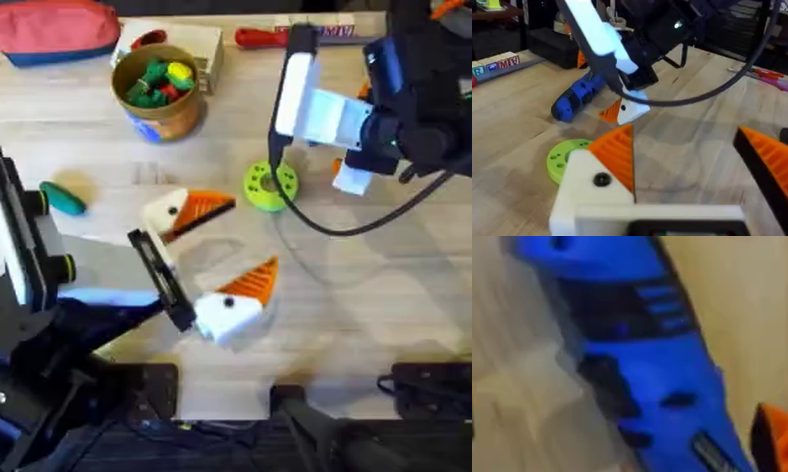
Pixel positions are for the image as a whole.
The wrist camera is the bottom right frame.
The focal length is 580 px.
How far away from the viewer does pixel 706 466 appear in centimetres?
25.0

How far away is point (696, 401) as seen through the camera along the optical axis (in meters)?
0.234

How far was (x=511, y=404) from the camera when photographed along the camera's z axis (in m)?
0.225

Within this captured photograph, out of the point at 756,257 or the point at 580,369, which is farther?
the point at 756,257

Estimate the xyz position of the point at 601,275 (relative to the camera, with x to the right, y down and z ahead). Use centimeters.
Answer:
(-1.0, -2.6, 19.3)

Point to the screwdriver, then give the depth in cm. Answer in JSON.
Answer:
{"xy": [639, 357], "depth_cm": 21.5}

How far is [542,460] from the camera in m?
0.245

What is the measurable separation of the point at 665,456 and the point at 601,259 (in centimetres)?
9.5

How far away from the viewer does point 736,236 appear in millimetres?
281

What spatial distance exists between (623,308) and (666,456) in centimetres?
7.4

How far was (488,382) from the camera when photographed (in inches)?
8.50

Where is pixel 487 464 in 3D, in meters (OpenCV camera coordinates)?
(-0.057, 0.044, 0.226)

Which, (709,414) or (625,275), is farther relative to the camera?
(709,414)

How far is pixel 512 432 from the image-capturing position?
23.0cm

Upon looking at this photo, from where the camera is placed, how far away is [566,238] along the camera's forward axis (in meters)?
0.185

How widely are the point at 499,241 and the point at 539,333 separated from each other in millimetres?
40

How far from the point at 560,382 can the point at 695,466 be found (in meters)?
0.068

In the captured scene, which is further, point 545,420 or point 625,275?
point 545,420
